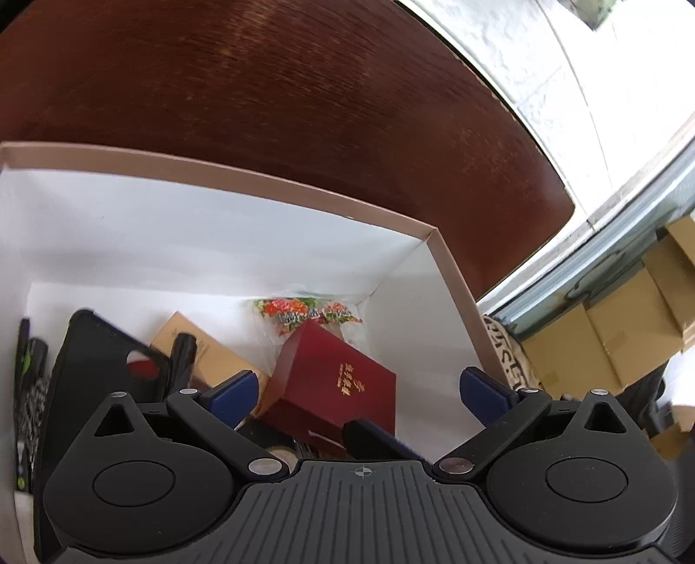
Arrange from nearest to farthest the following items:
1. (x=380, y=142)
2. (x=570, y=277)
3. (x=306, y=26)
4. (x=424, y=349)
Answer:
(x=306, y=26) → (x=380, y=142) → (x=424, y=349) → (x=570, y=277)

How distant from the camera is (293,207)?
182 millimetres

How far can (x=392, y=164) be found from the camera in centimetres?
19.1

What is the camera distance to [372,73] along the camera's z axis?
135 millimetres

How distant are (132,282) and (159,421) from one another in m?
0.150

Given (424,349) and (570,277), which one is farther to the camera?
(570,277)

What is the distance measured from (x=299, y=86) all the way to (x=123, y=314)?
0.180 meters

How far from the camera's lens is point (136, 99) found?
98 millimetres

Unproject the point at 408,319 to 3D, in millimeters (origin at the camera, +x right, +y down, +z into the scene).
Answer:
(39, 20, 264)

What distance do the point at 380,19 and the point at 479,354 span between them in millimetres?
211

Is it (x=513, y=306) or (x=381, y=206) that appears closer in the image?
(x=381, y=206)

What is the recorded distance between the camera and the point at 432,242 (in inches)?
9.74

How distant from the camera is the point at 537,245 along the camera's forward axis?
0.368 m

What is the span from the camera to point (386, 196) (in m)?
0.214

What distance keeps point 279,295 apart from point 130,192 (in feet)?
0.478

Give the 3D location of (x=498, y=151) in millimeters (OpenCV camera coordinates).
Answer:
(102, -107, 209)

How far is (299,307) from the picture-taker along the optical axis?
24.9 centimetres

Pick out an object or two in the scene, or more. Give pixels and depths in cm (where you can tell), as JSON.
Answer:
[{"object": "red case", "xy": [335, 382], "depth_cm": 19.0}, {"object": "tan carton", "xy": [209, 352], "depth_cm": 18.5}, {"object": "black phone case", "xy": [96, 360], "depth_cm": 11.9}, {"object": "flowered packet", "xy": [304, 313]}, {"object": "dark wooden table", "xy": [304, 100], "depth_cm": 13.7}, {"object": "open white box", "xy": [226, 243], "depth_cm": 18.6}]
